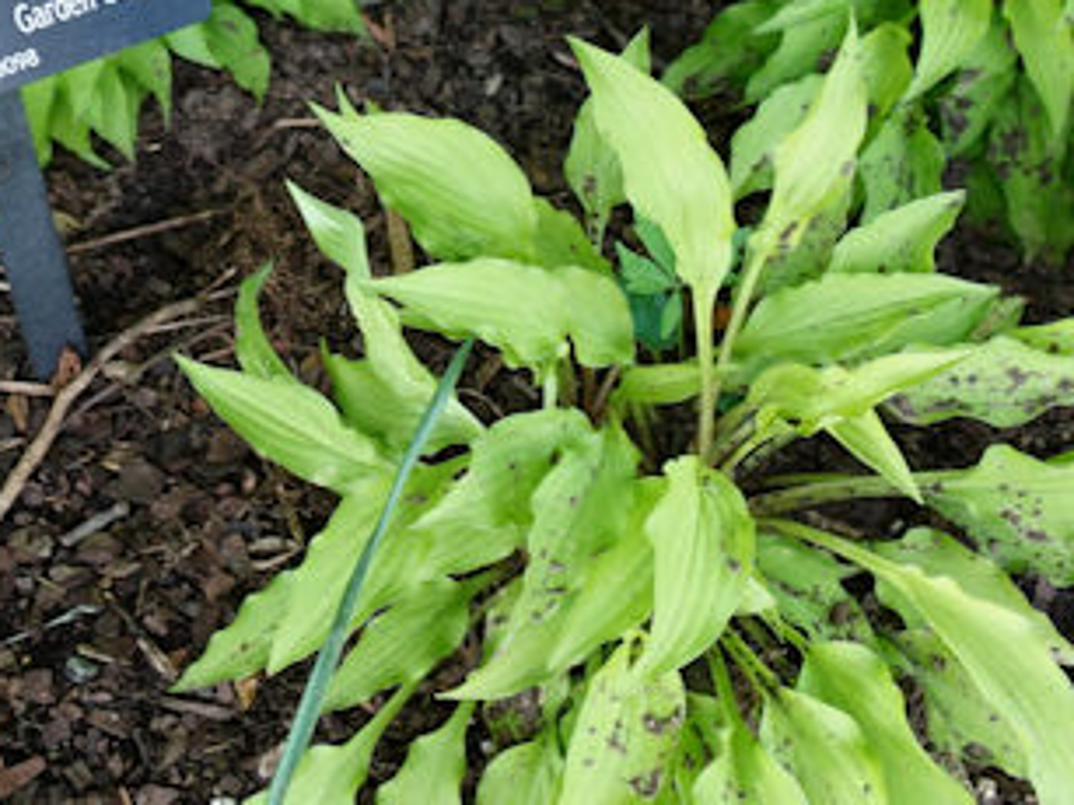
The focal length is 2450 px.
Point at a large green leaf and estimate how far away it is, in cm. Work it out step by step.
Location: (442, 183)
Edges: (320, 110), (530, 239)
Span in pixels = sqrt((530 - 320)^2 + (239 - 110)^2) = 246 px
True span ≈ 6.9 cm
Distance = focal length * true span / span in pixels = 2450 * 6.9 / 246 = 68.7 cm
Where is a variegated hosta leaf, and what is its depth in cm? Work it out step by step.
Location: (519, 309)
Edges: (369, 285), (631, 327)
Span in pixels = sqrt((631 - 369)^2 + (327 - 285)^2) = 265 px
True span ≈ 7.2 cm
Distance = focal length * true span / span in pixels = 2450 * 7.2 / 265 = 66.6 cm
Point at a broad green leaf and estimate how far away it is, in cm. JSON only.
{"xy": [1051, 372], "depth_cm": 67.2}
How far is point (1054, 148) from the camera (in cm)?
78.8
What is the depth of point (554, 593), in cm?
65.1
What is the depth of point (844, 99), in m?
0.670
